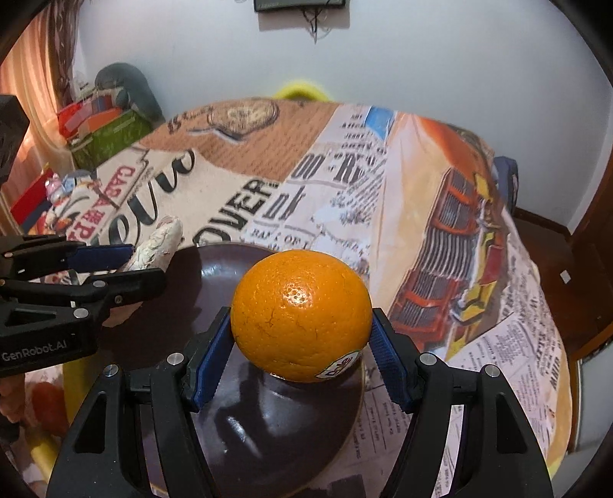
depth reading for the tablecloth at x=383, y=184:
25 cm
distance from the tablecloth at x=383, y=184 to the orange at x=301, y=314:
21 cm
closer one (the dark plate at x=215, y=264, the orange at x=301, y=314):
the orange
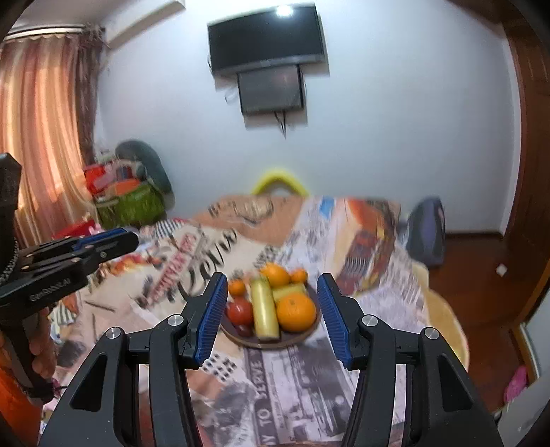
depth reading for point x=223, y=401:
22 cm
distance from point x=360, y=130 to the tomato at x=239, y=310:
129 cm
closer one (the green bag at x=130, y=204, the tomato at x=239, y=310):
the tomato
